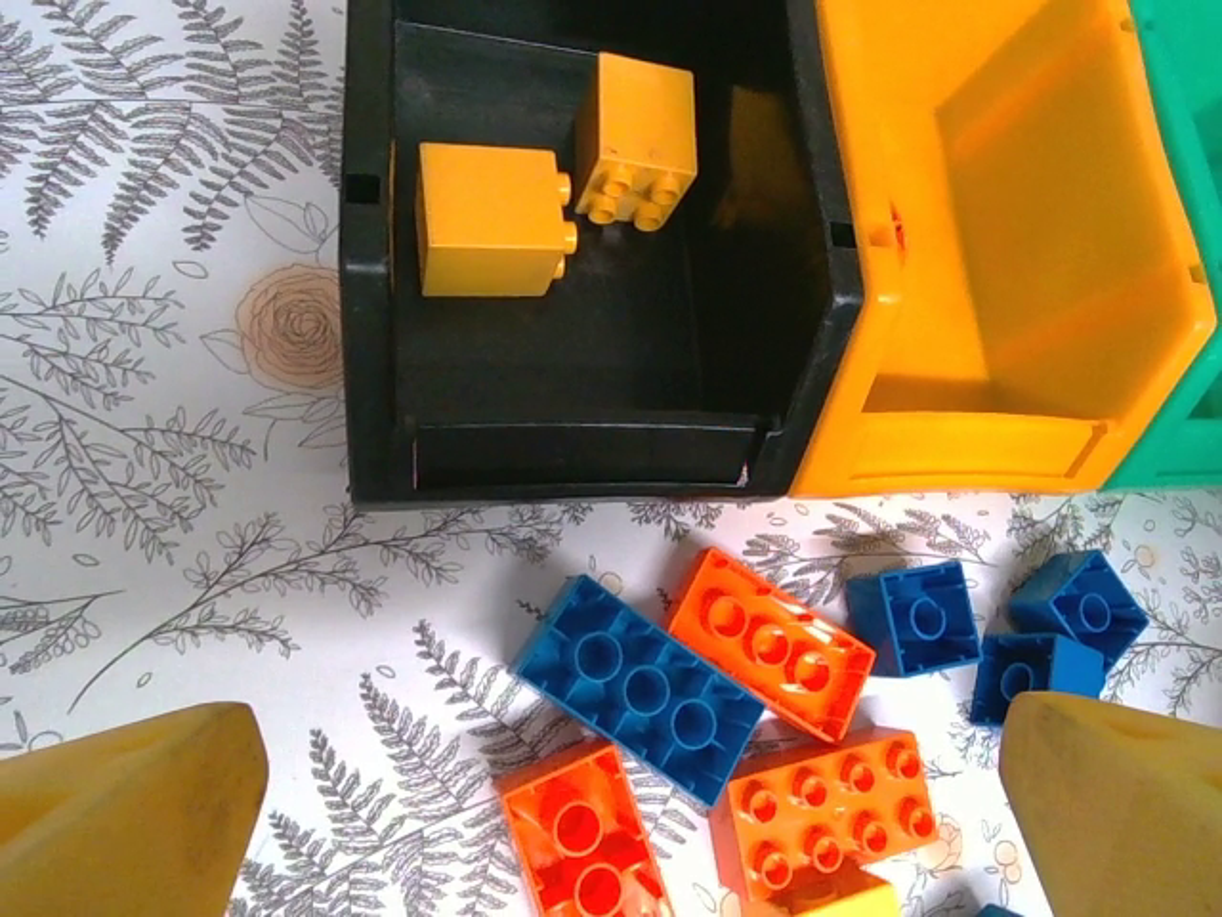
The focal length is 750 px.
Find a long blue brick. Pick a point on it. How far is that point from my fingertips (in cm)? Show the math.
Where the fingertips would meet: at (631, 732), depth ~ 9.4 cm
Long blue brick: at (640, 679), depth ~ 20.4 cm
Ahead = object depth - fingertip depth = 20.4 - 9.4 = 11.0 cm
Right of the fingertips ~ 0.5 cm
Down from the fingertips ~ 2.6 cm
Total distance = sqrt(ahead**2 + right**2 + down**2) = sqrt(11.0**2 + 0.5**2 + 2.6**2) = 11.3 cm
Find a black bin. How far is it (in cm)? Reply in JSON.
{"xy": [573, 463], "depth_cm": 19.2}
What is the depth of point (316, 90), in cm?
23.6
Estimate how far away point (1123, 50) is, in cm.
23.6
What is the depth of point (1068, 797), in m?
0.082
